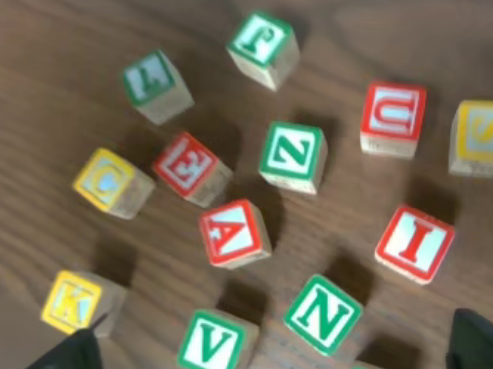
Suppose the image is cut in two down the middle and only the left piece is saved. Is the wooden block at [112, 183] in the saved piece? yes
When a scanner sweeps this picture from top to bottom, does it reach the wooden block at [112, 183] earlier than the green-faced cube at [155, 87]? no
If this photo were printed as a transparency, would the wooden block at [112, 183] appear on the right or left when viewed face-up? left
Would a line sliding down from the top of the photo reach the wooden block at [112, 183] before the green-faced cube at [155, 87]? no
